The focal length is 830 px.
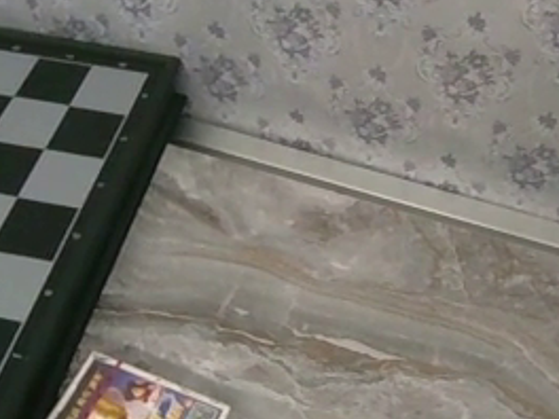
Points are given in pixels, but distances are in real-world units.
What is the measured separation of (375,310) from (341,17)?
7.37 inches

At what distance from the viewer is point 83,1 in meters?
0.597

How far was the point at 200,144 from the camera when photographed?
629 mm

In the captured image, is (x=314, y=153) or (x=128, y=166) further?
(x=314, y=153)

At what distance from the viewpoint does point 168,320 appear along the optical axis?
0.535 m

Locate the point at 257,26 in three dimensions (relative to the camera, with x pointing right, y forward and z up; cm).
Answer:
(-1.4, 55.2, 12.2)

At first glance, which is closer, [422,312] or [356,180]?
[422,312]

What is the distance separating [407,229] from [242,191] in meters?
0.118

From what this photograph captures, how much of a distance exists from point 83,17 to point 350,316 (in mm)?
288

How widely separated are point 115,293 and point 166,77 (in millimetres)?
157

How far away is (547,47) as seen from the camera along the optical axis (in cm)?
47.2

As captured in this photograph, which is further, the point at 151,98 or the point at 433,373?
the point at 151,98

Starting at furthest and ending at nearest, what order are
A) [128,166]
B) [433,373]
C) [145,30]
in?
[145,30] > [128,166] > [433,373]

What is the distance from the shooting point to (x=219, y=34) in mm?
572

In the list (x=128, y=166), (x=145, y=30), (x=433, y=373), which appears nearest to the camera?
(x=433, y=373)

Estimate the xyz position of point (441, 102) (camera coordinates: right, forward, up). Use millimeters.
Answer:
(108, 541, 71)

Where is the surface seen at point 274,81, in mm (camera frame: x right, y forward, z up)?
(-3, 588, 91)

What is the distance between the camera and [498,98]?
517mm

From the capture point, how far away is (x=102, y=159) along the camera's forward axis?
0.558 m

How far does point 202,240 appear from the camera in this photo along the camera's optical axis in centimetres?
56.9

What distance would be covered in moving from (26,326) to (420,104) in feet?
0.904

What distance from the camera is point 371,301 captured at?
0.536 m

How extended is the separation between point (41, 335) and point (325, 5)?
25.3 cm
